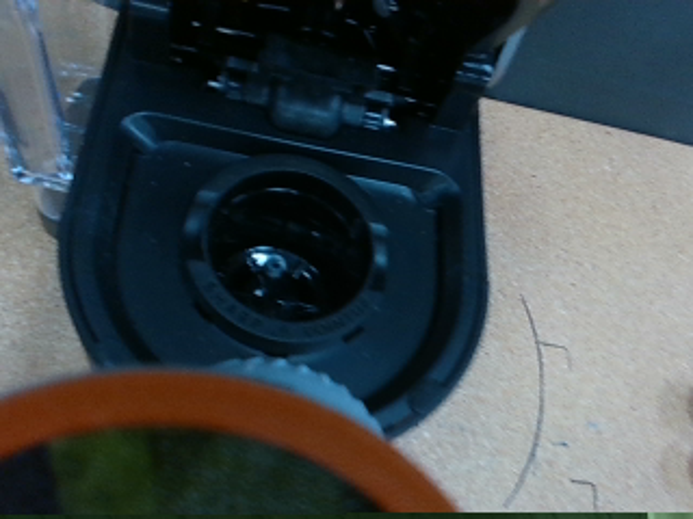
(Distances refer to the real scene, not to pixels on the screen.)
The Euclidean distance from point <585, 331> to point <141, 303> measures 42.3 cm.
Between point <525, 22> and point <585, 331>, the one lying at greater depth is point <585, 331>.
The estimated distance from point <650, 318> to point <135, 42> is 47.8 cm.
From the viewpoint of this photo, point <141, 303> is 17.5 cm away.
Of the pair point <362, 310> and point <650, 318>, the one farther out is point <650, 318>.
